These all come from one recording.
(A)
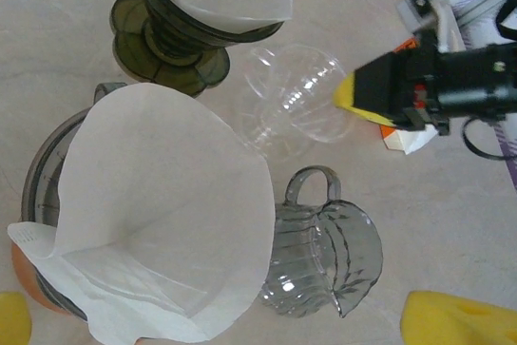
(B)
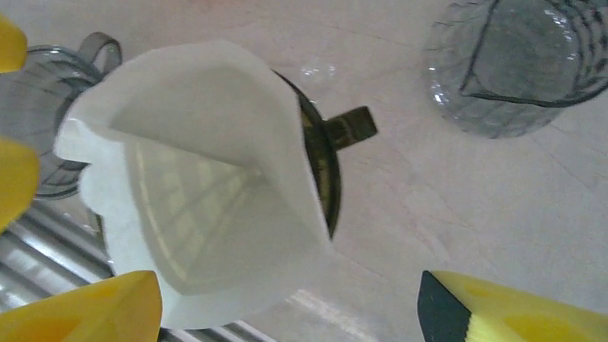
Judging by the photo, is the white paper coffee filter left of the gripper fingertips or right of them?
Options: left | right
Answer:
left
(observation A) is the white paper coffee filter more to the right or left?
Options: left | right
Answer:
left
